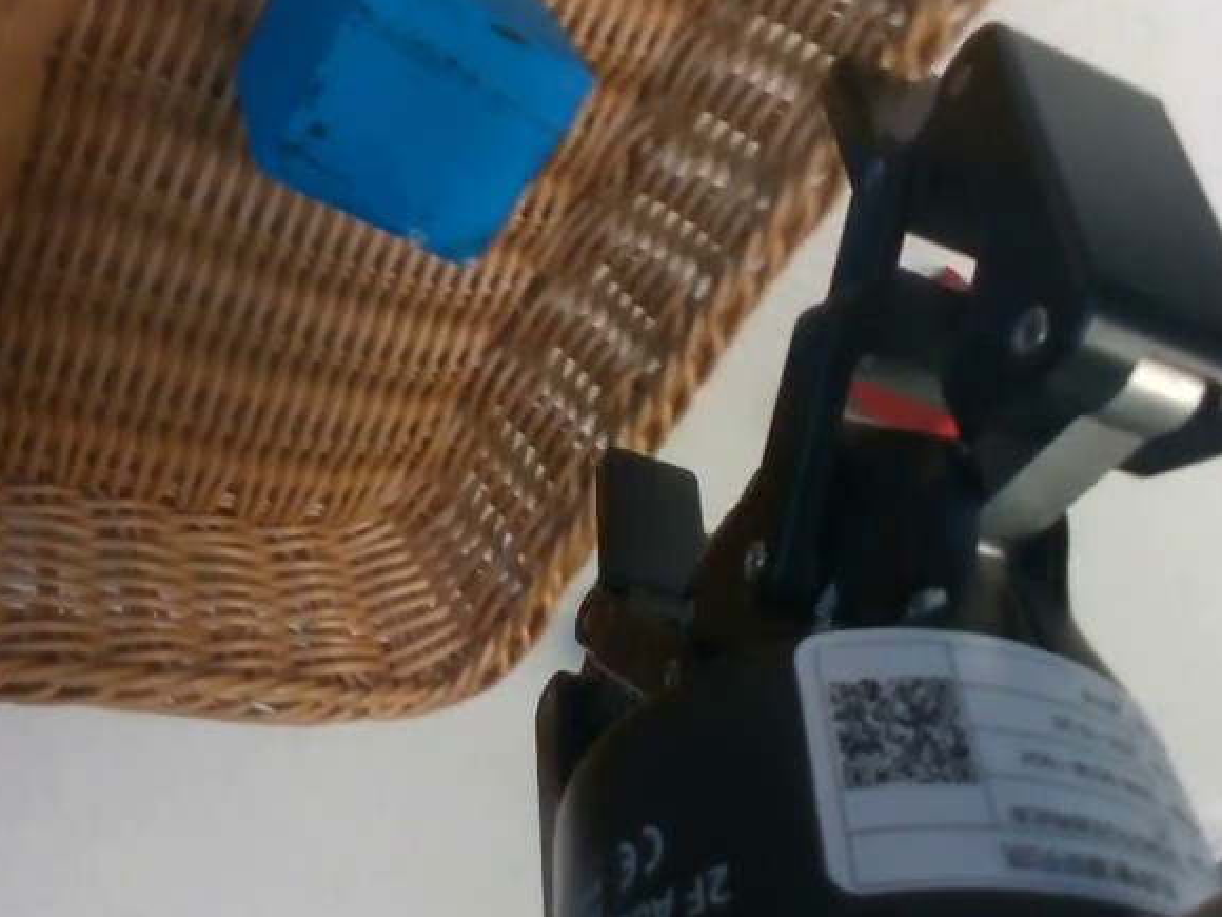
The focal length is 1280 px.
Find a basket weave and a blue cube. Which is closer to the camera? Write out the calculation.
Basket weave: at (258, 458), depth ≈ 35.8 cm
Blue cube: at (411, 85), depth ≈ 24.9 cm
Depths: 24.9 < 35.8
Answer: blue cube
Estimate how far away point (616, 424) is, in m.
0.334
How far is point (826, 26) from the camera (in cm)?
29.5
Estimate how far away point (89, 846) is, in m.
0.459
